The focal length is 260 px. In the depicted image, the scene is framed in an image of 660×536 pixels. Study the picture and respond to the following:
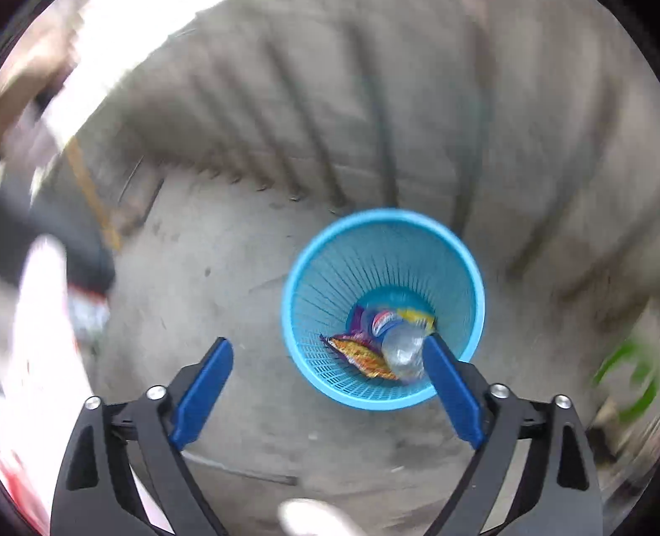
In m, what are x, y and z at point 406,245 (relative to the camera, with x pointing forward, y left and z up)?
(0.367, -0.112, 0.033)

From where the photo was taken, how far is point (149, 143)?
3.420 ft

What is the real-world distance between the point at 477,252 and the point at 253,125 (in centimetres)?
60.1

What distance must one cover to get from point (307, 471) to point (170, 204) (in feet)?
3.56

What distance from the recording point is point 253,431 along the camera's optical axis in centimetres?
45.7

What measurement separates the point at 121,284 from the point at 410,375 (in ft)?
3.67

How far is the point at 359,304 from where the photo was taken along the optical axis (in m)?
0.42

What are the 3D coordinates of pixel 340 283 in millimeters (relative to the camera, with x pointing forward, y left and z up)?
(378, -15, -23)

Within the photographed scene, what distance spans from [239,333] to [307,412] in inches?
9.67

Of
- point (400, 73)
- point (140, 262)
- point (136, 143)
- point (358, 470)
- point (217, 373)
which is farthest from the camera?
point (136, 143)

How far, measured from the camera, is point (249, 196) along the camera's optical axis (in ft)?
2.52

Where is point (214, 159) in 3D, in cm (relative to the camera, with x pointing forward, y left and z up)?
(84.0, 43.7, 41.2)

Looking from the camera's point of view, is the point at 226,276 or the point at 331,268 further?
the point at 226,276

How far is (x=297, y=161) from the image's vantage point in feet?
1.93

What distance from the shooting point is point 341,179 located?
0.56 m

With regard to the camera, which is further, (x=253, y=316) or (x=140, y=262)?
(x=140, y=262)

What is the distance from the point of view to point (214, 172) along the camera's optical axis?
0.92m

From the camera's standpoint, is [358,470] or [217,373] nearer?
[217,373]

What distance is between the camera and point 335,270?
14.13 inches

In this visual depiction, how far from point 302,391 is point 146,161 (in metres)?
1.23

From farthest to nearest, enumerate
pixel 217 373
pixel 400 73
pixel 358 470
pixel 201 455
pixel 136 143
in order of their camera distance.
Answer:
pixel 136 143 → pixel 201 455 → pixel 358 470 → pixel 400 73 → pixel 217 373

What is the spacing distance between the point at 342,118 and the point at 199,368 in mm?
460

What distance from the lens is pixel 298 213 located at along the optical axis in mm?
673
